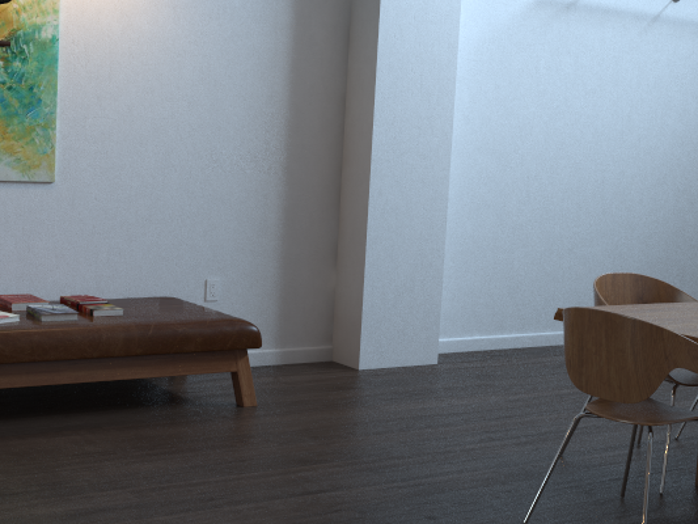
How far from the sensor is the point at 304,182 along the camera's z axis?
6948mm

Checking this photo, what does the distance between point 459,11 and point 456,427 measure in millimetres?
2717

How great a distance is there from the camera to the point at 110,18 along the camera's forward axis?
6145mm

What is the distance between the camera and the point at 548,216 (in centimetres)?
810

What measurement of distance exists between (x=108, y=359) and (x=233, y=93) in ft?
6.24

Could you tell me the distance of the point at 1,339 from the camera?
16.7 ft

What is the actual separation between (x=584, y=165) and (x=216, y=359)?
359cm

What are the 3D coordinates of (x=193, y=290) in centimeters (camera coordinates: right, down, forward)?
(-89, 16, 661)

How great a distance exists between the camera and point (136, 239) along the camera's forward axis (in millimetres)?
6376

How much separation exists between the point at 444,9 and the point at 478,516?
3639mm

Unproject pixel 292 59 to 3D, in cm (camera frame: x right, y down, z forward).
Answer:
(-33, -119, 680)

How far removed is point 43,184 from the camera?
6.04 metres

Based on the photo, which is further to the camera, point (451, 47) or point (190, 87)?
point (451, 47)

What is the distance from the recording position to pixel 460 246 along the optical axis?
7.69 metres

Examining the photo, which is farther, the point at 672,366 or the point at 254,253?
the point at 254,253

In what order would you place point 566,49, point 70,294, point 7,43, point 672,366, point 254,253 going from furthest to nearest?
point 566,49
point 254,253
point 70,294
point 7,43
point 672,366

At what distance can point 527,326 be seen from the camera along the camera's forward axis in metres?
8.11

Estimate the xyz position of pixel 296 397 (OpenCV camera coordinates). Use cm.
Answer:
(-28, 72, 613)

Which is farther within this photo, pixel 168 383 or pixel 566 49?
pixel 566 49

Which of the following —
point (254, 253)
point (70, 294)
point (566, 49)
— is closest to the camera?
point (70, 294)

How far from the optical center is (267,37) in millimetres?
6692

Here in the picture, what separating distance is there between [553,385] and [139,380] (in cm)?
240

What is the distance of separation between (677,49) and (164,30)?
4.15 m
